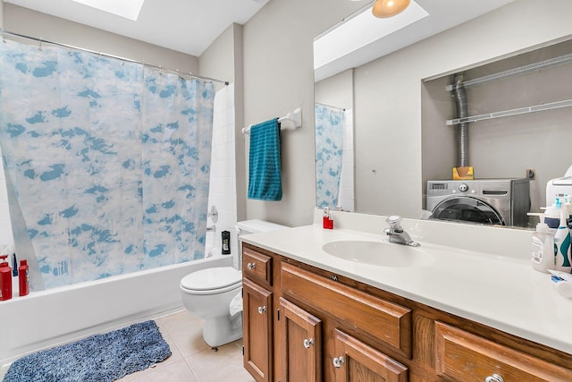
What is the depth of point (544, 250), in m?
0.789
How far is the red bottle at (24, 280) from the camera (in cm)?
170.5
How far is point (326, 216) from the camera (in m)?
1.582
